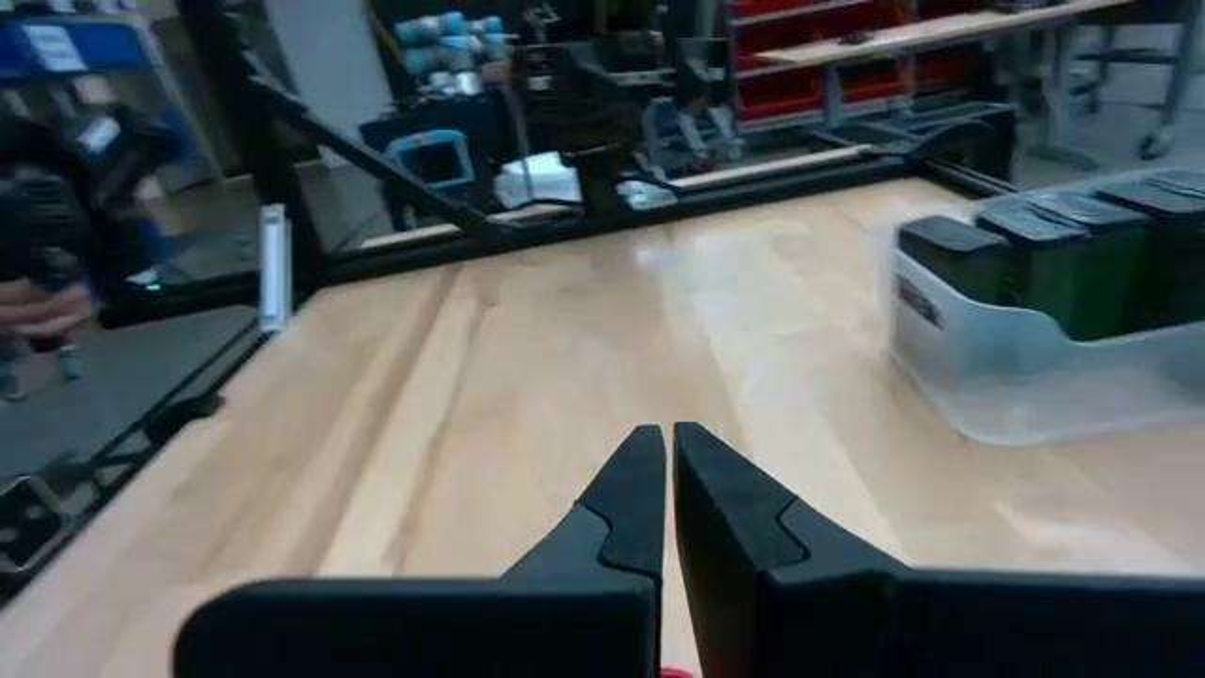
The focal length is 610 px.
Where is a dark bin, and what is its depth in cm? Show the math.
Pixel: (947, 245)
Opposite edges: (899, 236), (1002, 273)
Size in pixels = √((1002 − 899)² + (273 − 236)²) = 109 px
Real size ≈ 5.6 cm
Distance from the camera = focal length × real size ÷ size in pixels = 610 × 5.6 ÷ 109 = 31.3 cm
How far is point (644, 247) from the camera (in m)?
0.654
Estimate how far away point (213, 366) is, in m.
0.580
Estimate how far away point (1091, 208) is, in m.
0.327
